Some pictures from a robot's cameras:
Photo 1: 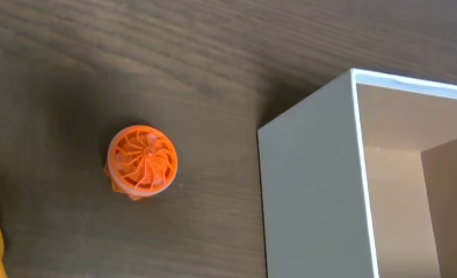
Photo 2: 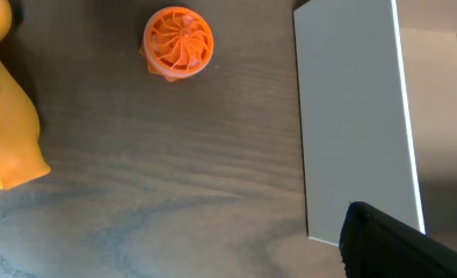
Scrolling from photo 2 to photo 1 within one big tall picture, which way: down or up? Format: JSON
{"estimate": "up"}

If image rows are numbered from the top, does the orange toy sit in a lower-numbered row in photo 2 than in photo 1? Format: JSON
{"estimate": "yes"}

